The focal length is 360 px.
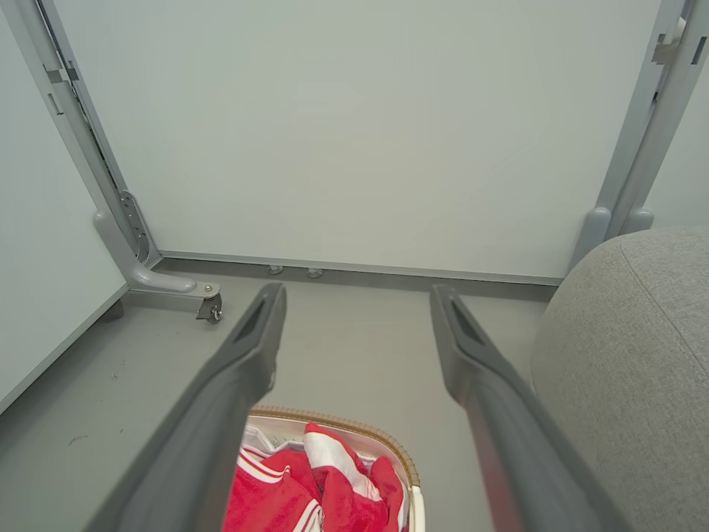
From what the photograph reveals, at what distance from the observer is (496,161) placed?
578 millimetres

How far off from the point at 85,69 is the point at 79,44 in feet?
0.13

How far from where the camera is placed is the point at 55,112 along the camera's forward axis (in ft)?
1.78

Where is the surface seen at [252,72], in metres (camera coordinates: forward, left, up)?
(0.559, 0.160, 0.305)

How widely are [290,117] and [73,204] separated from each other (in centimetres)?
39.6

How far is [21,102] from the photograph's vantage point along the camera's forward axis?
0.49m

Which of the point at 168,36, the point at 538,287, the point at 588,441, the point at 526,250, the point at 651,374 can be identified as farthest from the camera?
the point at 538,287

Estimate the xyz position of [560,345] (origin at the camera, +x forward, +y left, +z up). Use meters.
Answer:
(0.388, -0.220, -0.085)

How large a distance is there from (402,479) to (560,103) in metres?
0.54

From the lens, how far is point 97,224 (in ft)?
2.04

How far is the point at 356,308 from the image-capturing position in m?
0.74

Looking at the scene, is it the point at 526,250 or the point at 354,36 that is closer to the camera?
the point at 354,36

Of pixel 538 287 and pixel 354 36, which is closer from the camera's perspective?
pixel 354 36

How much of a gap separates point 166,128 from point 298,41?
0.29 m

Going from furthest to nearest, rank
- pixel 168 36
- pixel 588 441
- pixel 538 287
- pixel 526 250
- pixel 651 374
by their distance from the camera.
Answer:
1. pixel 538 287
2. pixel 526 250
3. pixel 168 36
4. pixel 588 441
5. pixel 651 374

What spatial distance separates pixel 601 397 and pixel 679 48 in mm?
477

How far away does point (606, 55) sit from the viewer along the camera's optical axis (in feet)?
1.56

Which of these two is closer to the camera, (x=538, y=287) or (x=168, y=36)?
(x=168, y=36)

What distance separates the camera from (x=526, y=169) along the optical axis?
576mm

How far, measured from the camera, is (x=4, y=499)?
460mm

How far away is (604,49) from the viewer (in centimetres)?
47.1

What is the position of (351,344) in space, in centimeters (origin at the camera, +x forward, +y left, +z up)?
(65.9, 0.5, -14.4)

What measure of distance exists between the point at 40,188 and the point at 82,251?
123 millimetres
